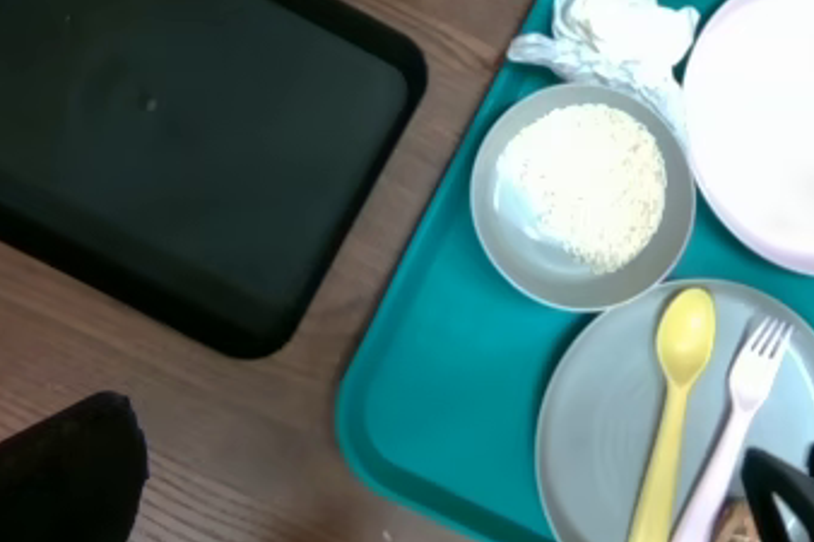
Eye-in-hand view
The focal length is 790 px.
Should the end effector go left or right so it's aligned with the teal tray @ 461,348? Left.
Is the bowl @ 547,275 sitting left or right of the fingertips? Right.
Distance from the end of the fingers to the black tray @ 75,73, please. 41.6 cm.
Question for the scene: gripper goes 10 cm ahead in its facing direction — is the bowl @ 547,275 still beyond it? Yes.
How far is the teal tray @ 461,348 from where the picture was taken? 44.0 cm.
